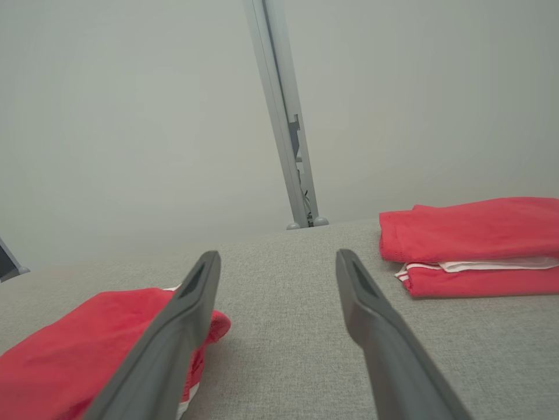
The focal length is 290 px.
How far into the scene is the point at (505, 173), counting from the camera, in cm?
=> 64.1 cm
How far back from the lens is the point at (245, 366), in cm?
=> 23.1 cm
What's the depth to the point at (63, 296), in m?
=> 0.429 m
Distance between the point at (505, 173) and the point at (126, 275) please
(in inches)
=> 31.2 in
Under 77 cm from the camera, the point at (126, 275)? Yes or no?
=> Yes
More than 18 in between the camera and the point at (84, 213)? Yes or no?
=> Yes
